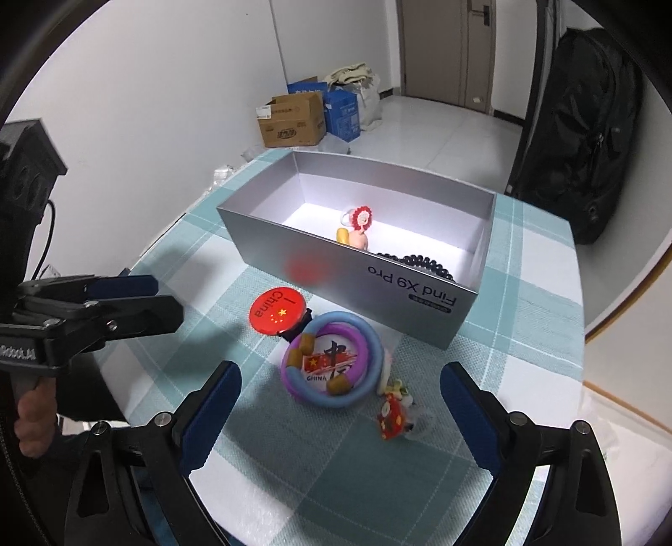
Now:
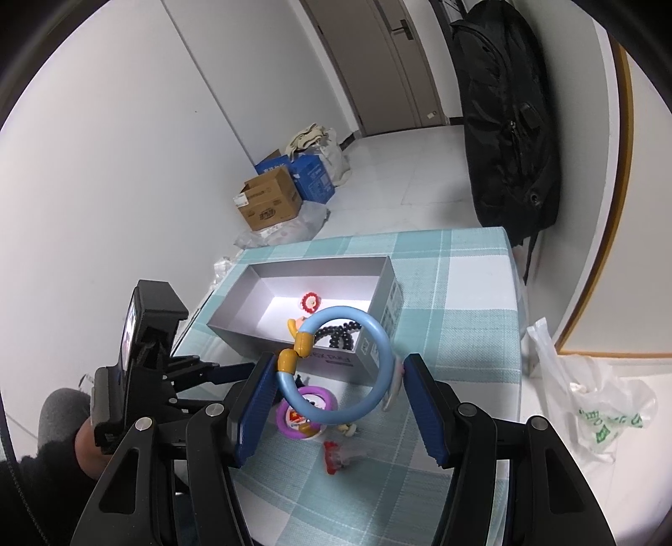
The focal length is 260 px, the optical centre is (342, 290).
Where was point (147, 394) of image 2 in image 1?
moved
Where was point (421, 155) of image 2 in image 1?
[457, 132]
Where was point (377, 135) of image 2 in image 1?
[416, 98]
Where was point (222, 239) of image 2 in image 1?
[231, 147]
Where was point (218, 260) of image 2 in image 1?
[220, 166]
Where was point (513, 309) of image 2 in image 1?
[580, 304]
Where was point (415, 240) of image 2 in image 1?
hidden
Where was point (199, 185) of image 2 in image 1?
[225, 86]
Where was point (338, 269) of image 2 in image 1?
[420, 187]
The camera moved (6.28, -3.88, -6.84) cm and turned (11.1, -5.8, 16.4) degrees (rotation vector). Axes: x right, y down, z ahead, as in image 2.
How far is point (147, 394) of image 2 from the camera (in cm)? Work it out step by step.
Match in image 1: it moved, so can't triangulate
Depth ≈ 11.9 cm
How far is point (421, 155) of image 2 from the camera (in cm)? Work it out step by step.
Match in image 1: (457, 132)
Lens distortion: too large to triangulate
Depth ≈ 153.6 cm
